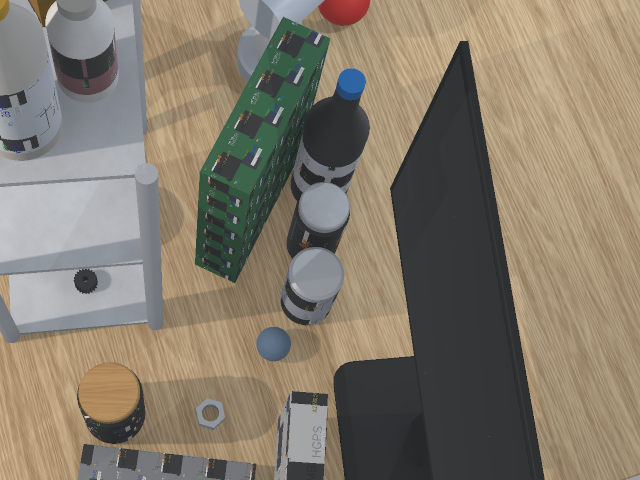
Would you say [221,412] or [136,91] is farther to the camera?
[221,412]

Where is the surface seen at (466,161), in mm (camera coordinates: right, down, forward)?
(136, -73, 1059)

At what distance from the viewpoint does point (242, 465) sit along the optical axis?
135.4cm

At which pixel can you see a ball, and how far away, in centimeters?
[273, 344], 139.1 centimeters

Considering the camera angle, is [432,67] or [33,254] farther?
[432,67]

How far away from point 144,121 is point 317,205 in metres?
0.28

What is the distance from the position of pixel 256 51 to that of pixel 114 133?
561mm

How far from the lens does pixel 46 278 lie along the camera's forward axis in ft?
4.66

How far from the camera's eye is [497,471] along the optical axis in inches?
40.55

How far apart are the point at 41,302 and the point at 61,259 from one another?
9.65 inches

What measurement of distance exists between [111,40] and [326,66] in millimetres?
682

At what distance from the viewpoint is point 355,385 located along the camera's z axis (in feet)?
4.66

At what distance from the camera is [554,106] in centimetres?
159.4

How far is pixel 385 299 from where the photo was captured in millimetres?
1472

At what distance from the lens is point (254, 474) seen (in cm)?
135.2

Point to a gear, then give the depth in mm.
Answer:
(88, 278), 1408 mm

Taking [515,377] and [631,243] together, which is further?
[631,243]

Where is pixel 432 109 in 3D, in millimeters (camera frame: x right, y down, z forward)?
(115, -133, 1169)

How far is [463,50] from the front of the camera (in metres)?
1.05
